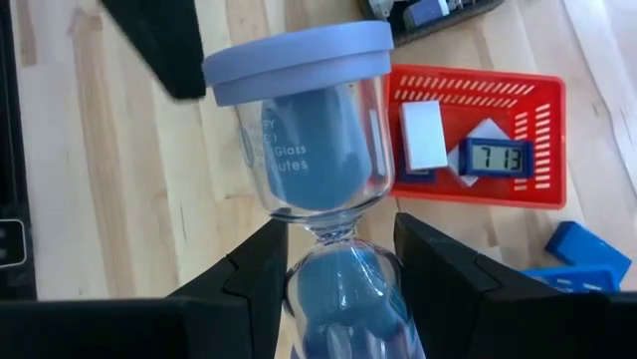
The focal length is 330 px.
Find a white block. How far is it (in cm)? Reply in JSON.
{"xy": [426, 135], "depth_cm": 29.2}
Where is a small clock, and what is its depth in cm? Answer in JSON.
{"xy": [494, 158], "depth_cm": 29.2}
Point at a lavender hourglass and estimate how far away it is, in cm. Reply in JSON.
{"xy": [310, 119], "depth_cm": 6.5}
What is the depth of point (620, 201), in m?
0.316
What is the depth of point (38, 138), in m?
0.331
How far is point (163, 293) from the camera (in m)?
0.312
